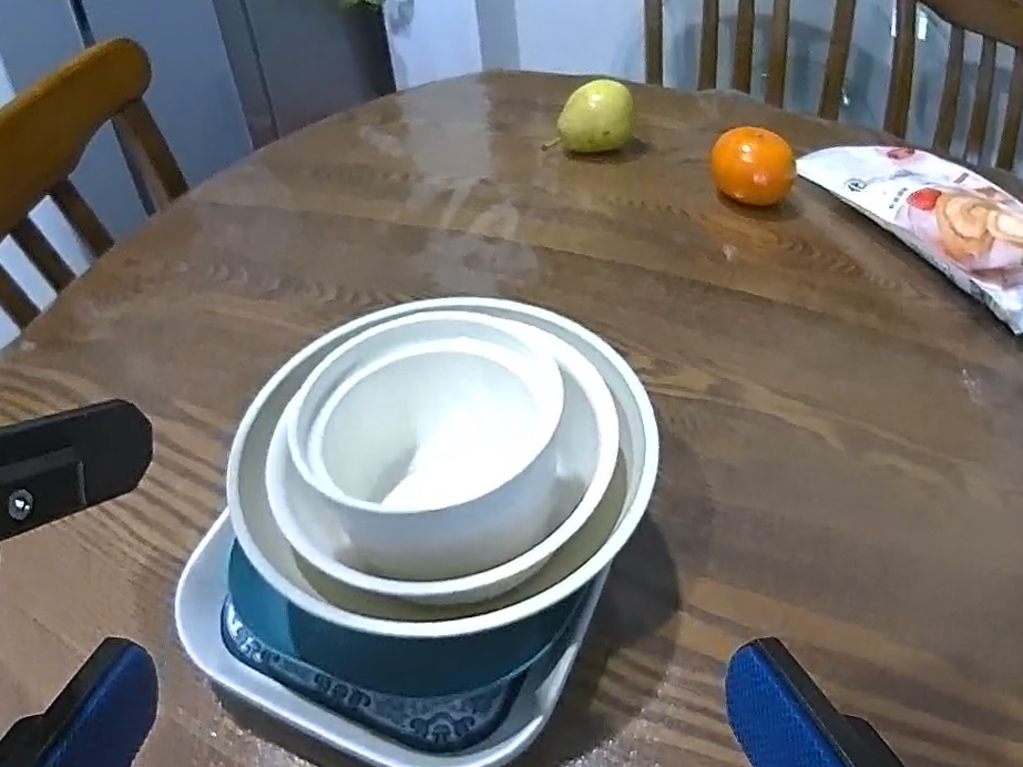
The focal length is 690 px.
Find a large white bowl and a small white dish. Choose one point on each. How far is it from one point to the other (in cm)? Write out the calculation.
Large white bowl: pixel (601, 539), depth ≈ 19.2 cm
Small white dish: pixel (409, 423), depth ≈ 24.3 cm
Offset across the image ≈ 6.7 cm
Depth offset = 24.3 − 19.2 = 5.1 cm
Distance = √(offset across the image² + depth offset²) = √(6.7² + 5.1²) = 8.4 cm
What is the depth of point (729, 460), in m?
0.285
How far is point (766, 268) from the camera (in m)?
0.374
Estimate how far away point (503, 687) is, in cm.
20.6
